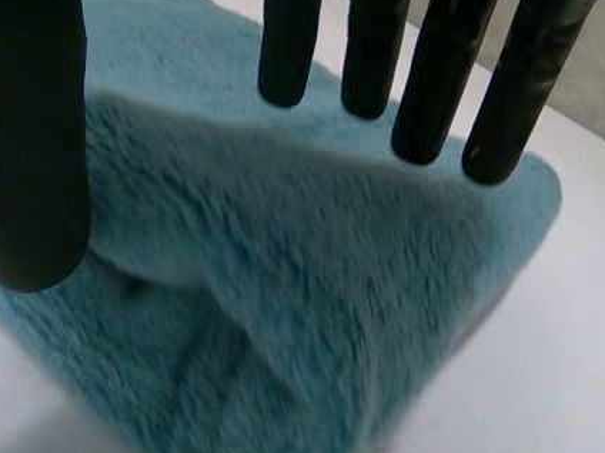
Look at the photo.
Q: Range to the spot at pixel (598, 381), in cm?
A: 32.0
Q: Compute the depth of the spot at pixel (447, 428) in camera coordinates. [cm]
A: 25.9
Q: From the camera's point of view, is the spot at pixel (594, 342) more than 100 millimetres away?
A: yes
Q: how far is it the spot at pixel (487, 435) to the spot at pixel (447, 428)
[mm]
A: 23
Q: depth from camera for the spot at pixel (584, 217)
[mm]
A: 442
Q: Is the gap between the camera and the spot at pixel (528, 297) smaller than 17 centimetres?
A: no
